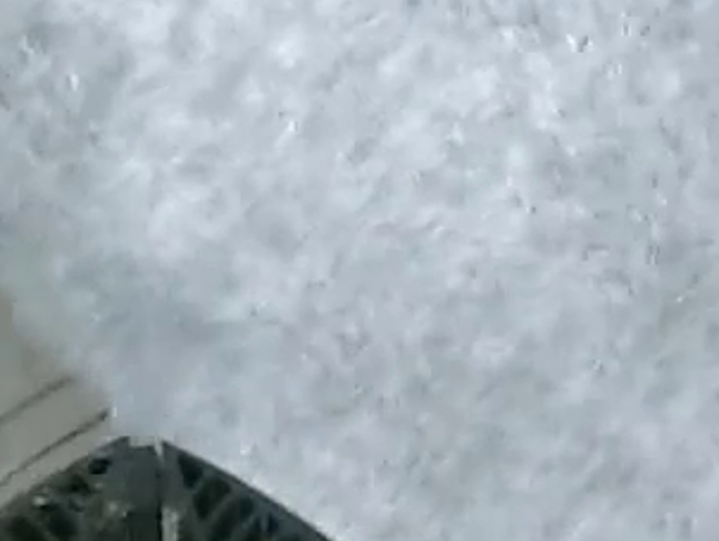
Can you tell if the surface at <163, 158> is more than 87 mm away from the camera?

Yes.

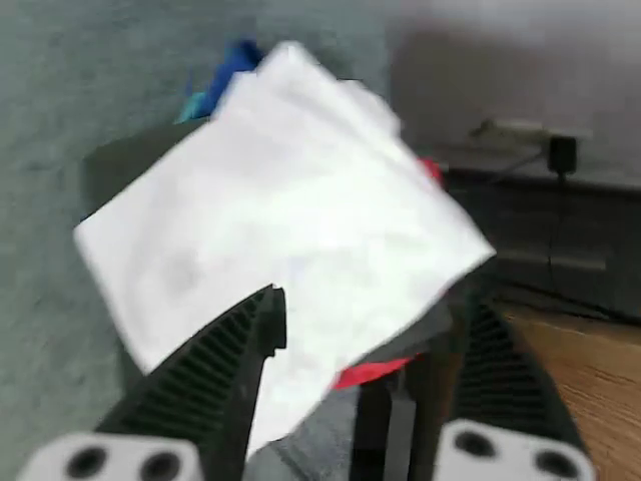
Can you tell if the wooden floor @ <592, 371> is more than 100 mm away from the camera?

Yes.

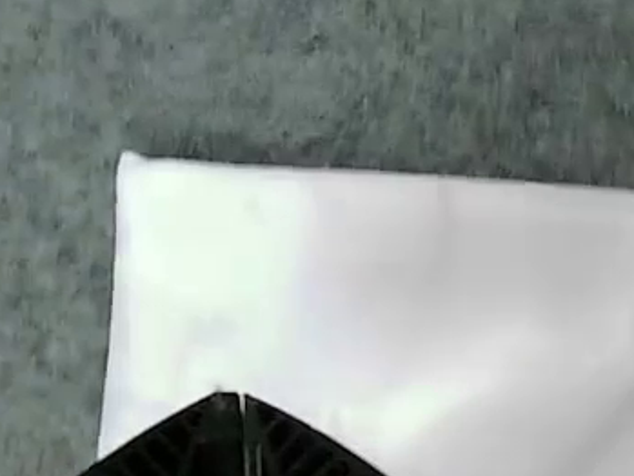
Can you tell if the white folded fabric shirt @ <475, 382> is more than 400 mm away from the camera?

No.

